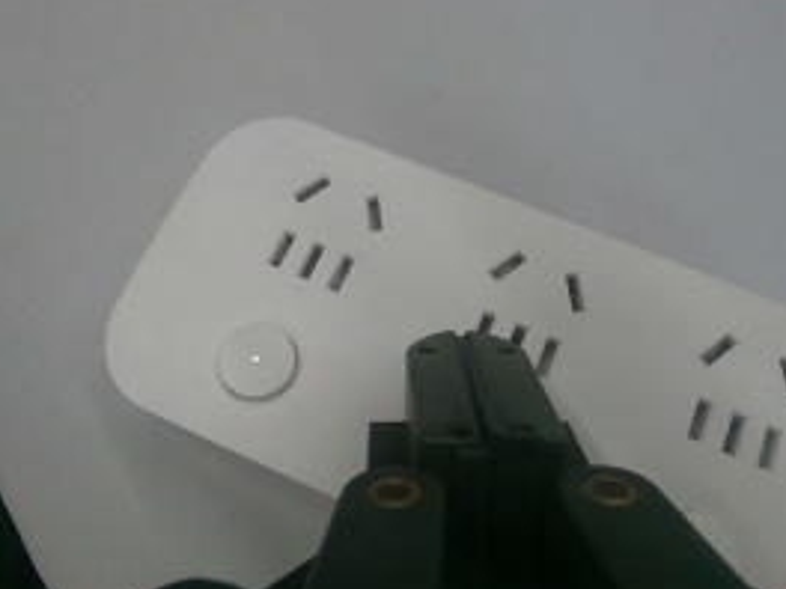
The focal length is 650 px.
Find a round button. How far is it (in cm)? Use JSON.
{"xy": [254, 358], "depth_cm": 12.0}
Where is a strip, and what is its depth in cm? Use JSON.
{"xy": [593, 319], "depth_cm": 12.3}
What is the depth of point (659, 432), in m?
0.12
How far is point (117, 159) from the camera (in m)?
0.17
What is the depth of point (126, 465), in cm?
14.6
